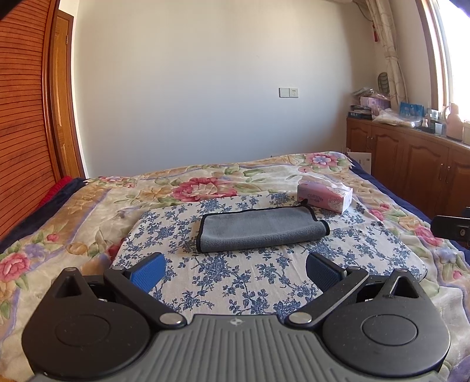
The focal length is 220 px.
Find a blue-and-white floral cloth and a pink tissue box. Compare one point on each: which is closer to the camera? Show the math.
Blue-and-white floral cloth: pixel (235, 282), depth ≈ 37.1 cm
Pink tissue box: pixel (324, 195), depth ≈ 59.2 cm
Depths: 37.1 < 59.2
Closer to the camera: blue-and-white floral cloth
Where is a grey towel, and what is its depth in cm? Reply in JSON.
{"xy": [261, 231], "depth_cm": 51.2}
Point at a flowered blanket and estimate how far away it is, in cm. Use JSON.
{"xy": [73, 223], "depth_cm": 59.2}
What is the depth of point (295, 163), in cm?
108.0
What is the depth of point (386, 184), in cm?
137.6
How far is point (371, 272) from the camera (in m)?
0.348
